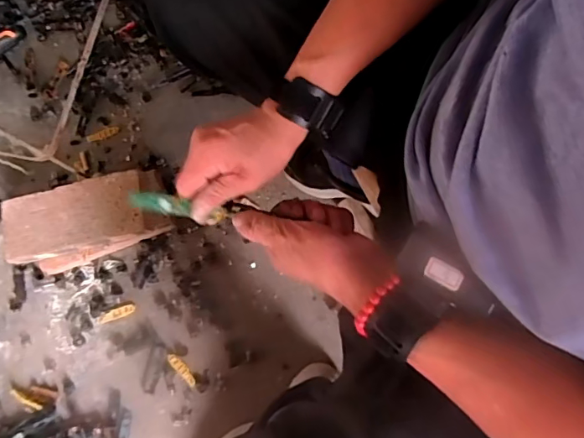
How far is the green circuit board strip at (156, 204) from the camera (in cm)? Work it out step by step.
Opposite edges: (130, 196), (191, 210)
Actual size ≈ 4.9 cm
Size in pixels = √((191 - 130)² + (210 - 196)²) = 63 px
Focal length ≈ 480 px
Depth = focal length · actual size / size in pixels = 480 · 4.9 / 63 = 37.3 cm
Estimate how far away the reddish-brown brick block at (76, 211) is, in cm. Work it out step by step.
Opposite edges: (1, 225), (159, 188)
Actual size ≈ 27.2 cm
Size in pixels = √((159 - 1)² + (225 - 188)²) = 162 px
Depth = focal length · actual size / size in pixels = 480 · 27.2 / 162 = 80.6 cm
